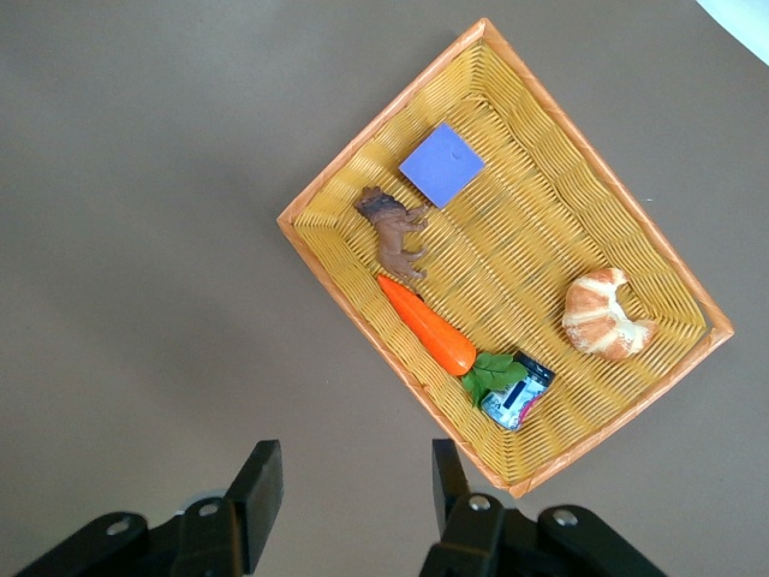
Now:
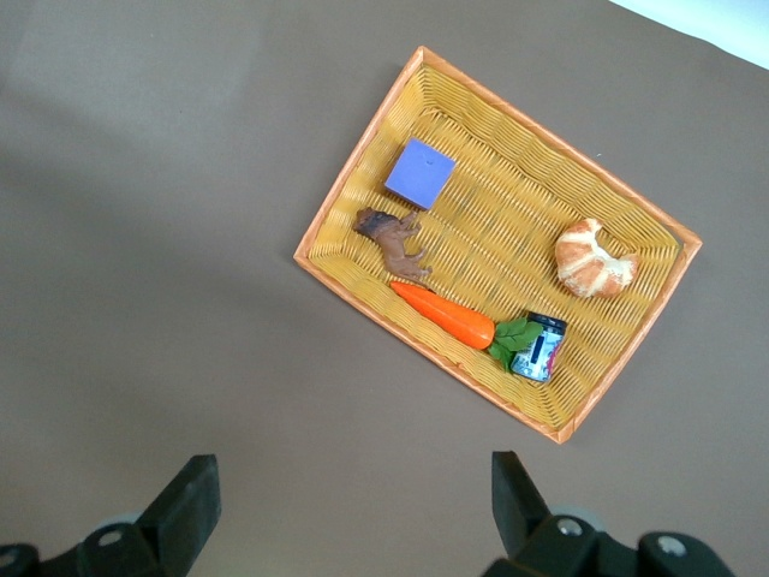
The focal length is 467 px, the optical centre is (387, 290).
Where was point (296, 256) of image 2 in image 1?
[279, 220]
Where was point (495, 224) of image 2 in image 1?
[511, 243]
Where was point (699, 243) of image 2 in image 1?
[730, 332]
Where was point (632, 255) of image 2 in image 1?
[650, 322]
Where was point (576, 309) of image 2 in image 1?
[570, 361]
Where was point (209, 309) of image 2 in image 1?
[178, 248]
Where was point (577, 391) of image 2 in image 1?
[544, 449]
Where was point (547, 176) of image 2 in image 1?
[584, 207]
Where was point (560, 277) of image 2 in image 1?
[564, 323]
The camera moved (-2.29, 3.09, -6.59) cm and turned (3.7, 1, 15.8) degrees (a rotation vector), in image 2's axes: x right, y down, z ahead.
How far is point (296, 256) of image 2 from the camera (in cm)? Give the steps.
In image 1: (279, 220)
Lens distortion: small
With the camera's turn undone = (279, 220) rotated by (-3.7, -1, -15.8) degrees = (260, 283)
Shift in x = 260 - 296 = -36 px
Pixels from centre = 260 - 387 = -127 px
Depth = (focal length * move right - pixels from centre * move ahead) / shift = (467 * (-2.29) - (-127) * (-6.59)) / (-36) = (-1069.43 - 836.93) / (-36) = -1906.36 / (-36) = 53.0 cm
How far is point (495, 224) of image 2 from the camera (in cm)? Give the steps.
In image 1: (511, 243)
Lens distortion: small
With the camera's turn undone = (511, 243) rotated by (-3.7, -1, -15.8) degrees = (488, 243)
Shift in y = 243 - 224 = 19 px
Pixels from centre = 243 - 290 = -47 px
Depth = (focal length * move down - pixels from centre * move ahead) / shift = (467 * 3.09 - (-47) * (-6.59)) / 19 = (1443.03 - 309.73) / 19 = 1133.3 / 19 = 59.6 cm
